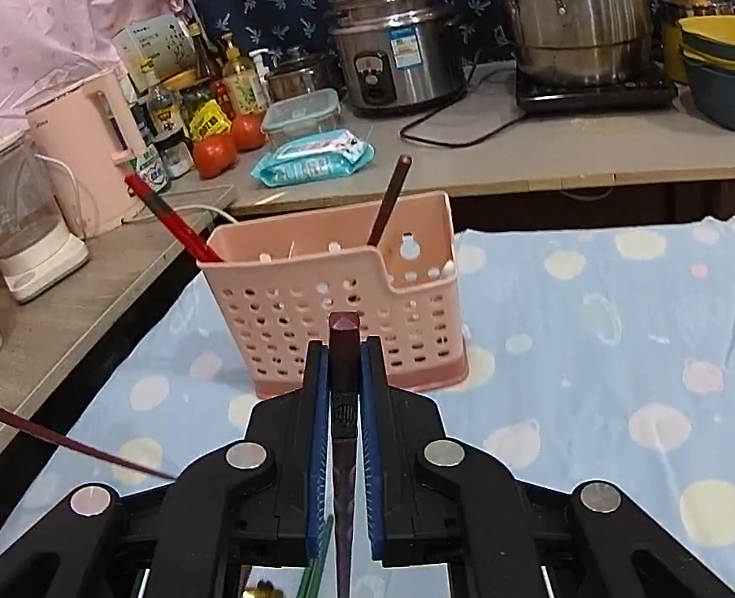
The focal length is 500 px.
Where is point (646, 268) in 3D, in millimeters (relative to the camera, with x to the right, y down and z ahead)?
(282, -22, 454)

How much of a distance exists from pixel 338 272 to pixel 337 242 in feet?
0.211

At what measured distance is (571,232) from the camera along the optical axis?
1.749 ft

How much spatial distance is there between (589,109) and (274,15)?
2.791 ft

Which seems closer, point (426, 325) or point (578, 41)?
point (426, 325)

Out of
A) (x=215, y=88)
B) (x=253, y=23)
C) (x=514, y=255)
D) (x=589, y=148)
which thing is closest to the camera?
(x=514, y=255)

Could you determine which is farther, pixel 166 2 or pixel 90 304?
pixel 166 2

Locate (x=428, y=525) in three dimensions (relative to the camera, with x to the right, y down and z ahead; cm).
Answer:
(0.9, 3.3, 6.9)

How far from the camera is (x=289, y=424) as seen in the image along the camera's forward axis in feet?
0.295

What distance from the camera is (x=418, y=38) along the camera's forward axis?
824 millimetres

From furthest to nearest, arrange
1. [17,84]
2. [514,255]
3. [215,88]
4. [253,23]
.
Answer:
[253,23] > [215,88] > [17,84] > [514,255]

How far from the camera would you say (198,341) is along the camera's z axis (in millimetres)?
517

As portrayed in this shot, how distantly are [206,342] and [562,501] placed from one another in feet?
1.591

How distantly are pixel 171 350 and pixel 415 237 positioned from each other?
29.5 centimetres

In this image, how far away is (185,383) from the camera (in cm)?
46.4

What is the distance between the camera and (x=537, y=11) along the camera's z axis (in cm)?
65.9

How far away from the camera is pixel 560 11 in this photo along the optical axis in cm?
63.3

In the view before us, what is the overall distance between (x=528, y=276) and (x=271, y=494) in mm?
457

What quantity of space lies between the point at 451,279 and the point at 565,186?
340 millimetres

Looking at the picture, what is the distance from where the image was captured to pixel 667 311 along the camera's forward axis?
1.322ft

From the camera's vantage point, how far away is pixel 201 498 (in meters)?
0.067

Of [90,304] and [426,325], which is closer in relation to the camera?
[426,325]

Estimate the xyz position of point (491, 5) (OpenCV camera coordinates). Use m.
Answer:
(0.295, -0.664, 0.993)
